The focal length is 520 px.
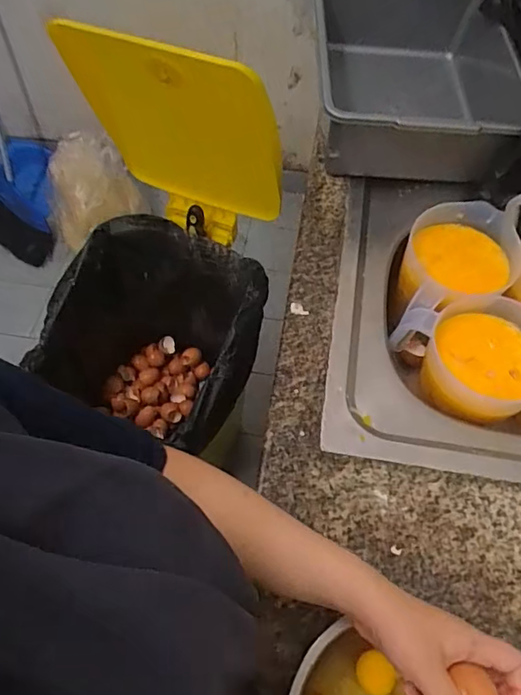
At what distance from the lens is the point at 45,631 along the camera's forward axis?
0.215m

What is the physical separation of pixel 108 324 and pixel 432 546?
2.729ft

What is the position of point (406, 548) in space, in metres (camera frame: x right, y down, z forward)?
(0.150, 0.208, 0.542)

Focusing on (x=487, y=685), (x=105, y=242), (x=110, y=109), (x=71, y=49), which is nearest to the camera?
(x=487, y=685)

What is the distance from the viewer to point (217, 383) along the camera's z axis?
878 mm

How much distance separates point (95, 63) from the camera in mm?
721

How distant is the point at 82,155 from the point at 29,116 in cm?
43.8

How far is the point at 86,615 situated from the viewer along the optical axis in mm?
231

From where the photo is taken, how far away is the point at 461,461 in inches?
23.25

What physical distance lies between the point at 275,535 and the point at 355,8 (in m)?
0.973

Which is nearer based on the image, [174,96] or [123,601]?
[123,601]

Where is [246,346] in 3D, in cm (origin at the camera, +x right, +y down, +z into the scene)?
(-2.5, -0.2, 89.9)

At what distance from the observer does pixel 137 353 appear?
121.4 centimetres

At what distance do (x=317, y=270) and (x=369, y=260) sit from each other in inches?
3.11

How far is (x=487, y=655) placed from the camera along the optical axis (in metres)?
0.374

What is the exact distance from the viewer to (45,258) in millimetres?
1727

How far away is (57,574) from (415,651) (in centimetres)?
25.9

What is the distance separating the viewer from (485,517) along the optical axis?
0.559m

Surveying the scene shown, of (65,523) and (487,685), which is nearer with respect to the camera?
(65,523)

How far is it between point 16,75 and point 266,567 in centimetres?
166.3

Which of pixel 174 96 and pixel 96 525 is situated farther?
pixel 174 96

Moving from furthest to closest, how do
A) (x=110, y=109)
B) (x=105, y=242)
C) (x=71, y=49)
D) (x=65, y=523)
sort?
(x=105, y=242)
(x=110, y=109)
(x=71, y=49)
(x=65, y=523)

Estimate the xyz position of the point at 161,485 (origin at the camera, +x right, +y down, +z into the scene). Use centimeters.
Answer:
(-5.6, 7.8, 29.5)
